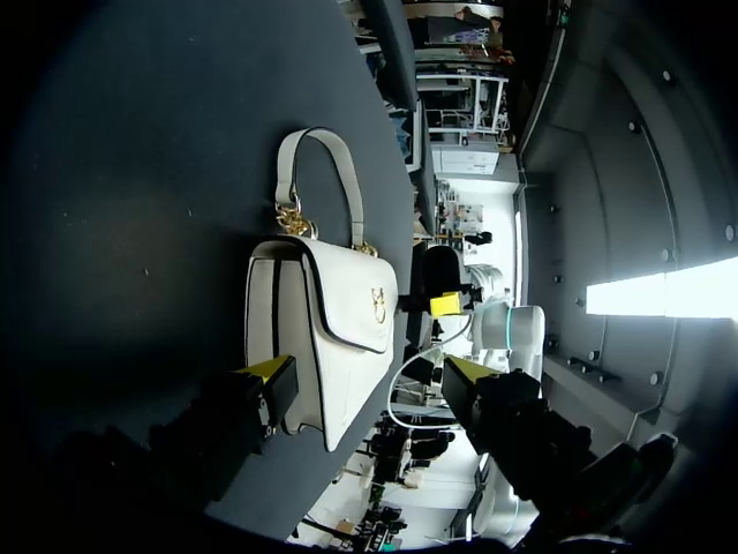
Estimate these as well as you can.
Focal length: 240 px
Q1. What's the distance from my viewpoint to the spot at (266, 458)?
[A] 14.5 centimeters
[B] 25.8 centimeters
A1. A

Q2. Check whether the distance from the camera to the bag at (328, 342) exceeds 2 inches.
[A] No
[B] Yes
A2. B

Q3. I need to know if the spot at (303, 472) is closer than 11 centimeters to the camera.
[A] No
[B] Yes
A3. A

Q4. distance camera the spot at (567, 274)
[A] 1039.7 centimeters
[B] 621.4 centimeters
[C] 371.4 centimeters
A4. C

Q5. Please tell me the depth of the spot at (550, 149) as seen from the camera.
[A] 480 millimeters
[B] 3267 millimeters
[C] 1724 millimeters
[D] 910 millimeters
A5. B

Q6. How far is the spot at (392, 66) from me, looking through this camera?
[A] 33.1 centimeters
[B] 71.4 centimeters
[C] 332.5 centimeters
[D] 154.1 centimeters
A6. B

